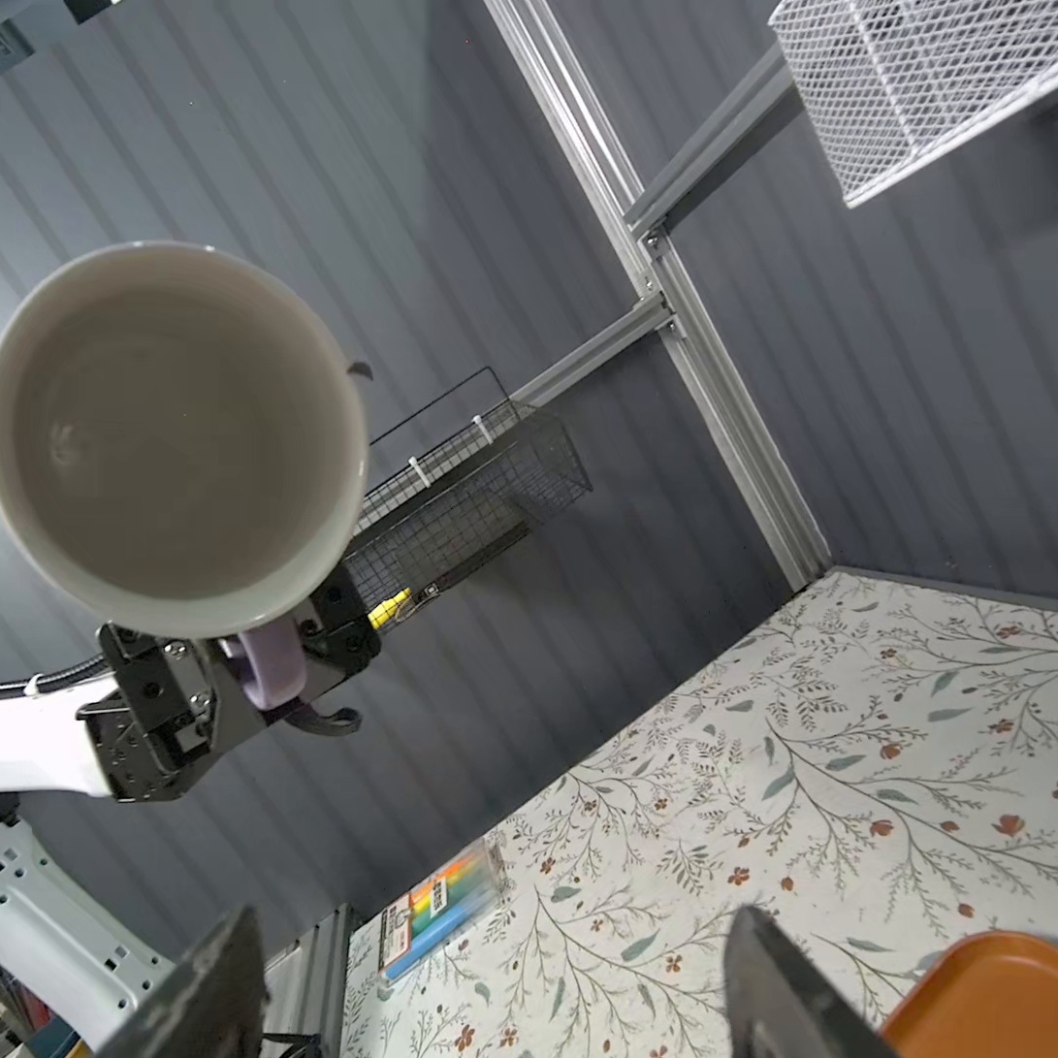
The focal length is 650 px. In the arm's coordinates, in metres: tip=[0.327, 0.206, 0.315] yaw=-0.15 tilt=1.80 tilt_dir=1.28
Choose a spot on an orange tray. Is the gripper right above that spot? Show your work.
Orange tray: at (1004, 1024)
Going straight down, the gripper lands: below the picture
Error right in the picture ≈ 0.117 m
Error up in the picture ≈ 0.187 m
Picture right, in the arm's axes = (cos(yaw), sin(yaw)) = (cos(-0.15), sin(-0.15)) = (0.989, -0.149)
Picture up, in the arm's axes = (-sin(yaw), cos(yaw)) = (0.149, 0.989)
Move = error right · picture right + error up · picture up = 0.117 · (0.989, -0.149) + 0.187 · (0.149, 0.989) = (0.144, 0.168) m
Goal = tip + move = (0.327, 0.206) + (0.144, 0.168) = (0.471, 0.374) m
Length of the move = √(0.144² + 0.168²) = 0.221 m
Lined up (within 0.02 m)? 0.221 ≥ 0.02, so no
